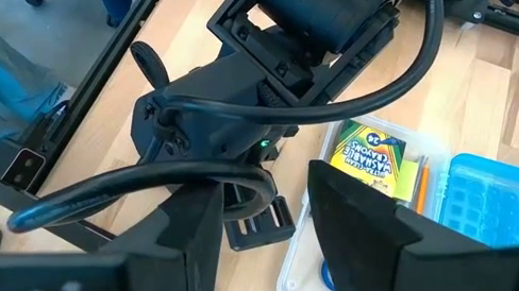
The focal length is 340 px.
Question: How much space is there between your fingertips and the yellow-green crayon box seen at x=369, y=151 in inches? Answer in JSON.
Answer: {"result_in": 11.6}

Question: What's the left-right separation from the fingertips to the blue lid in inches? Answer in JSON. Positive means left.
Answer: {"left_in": -11.4}

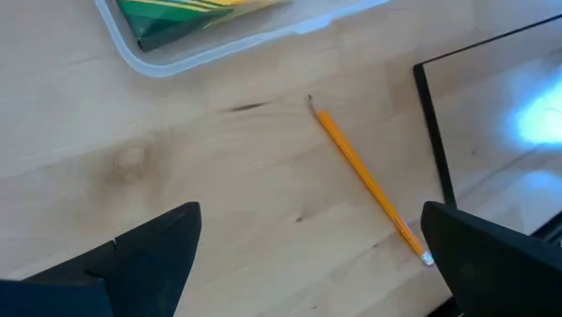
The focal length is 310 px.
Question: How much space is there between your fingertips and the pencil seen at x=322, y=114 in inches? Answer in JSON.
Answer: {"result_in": 5.3}

